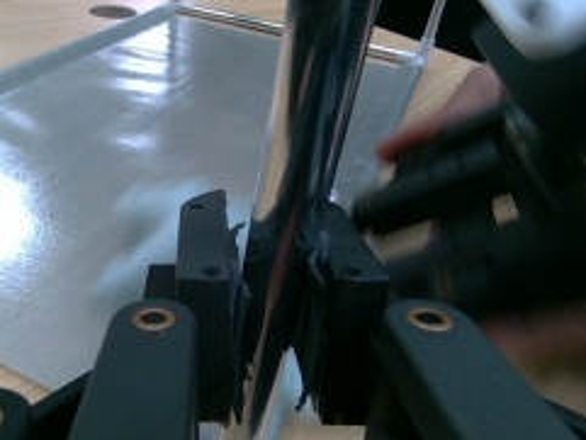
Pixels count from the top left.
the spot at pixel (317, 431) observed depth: 7 inches
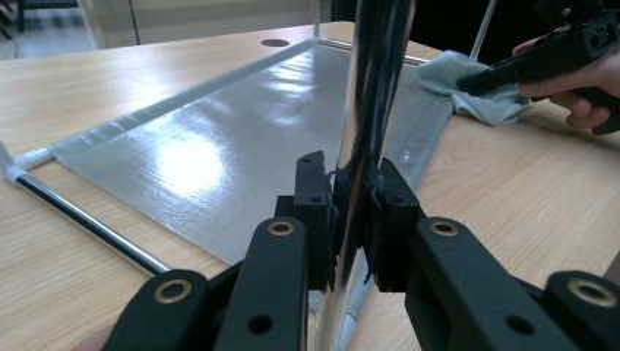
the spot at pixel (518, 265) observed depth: 8 inches
